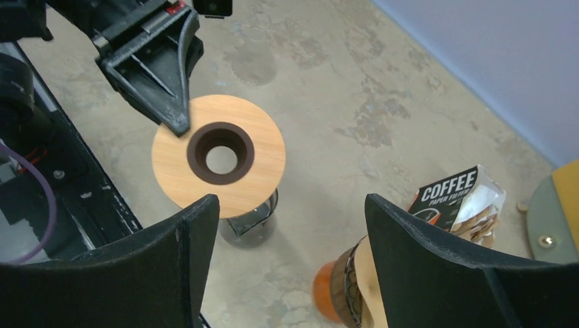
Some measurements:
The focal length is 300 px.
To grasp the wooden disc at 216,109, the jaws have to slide left.
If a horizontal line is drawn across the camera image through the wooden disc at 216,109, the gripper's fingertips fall below it.
